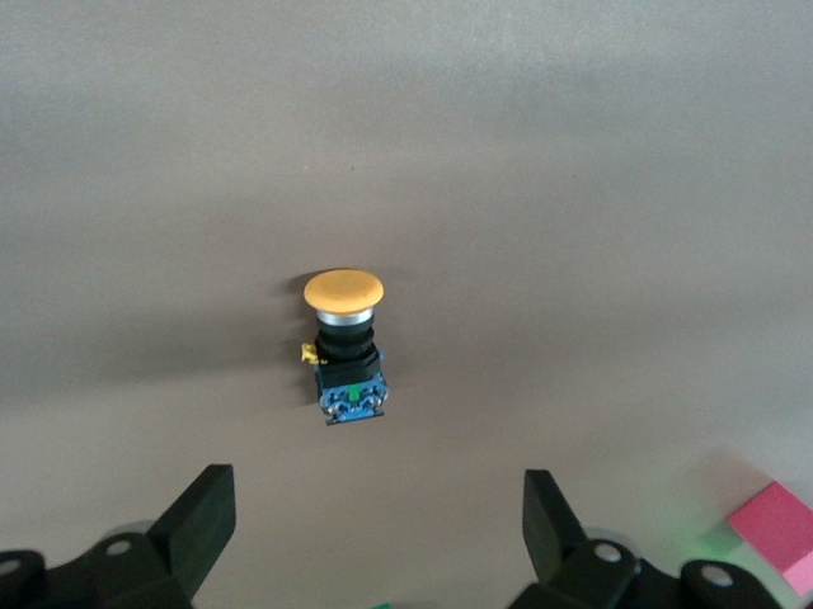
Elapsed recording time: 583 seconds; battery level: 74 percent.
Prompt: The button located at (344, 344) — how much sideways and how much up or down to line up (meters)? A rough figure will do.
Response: 0.02 meters to the left and 0.04 meters up, then it's aligned.

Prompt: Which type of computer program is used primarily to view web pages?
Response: A web browser.

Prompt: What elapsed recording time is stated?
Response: The stated elapsed recording time is 583 seconds.

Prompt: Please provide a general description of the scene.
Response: A push button with a yellow-orange cap, a black middle section and a blue base lies on a plain grey surface. Two black gripper fingers extend into view from the bottom of the image. A pink block is partly visible at the lower right, and a small piece of something green appears at the bottom edge.

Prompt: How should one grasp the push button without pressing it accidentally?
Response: Grip the sides of its body.

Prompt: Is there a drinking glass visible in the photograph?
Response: No, there is not.

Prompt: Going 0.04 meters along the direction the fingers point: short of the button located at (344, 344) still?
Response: yes

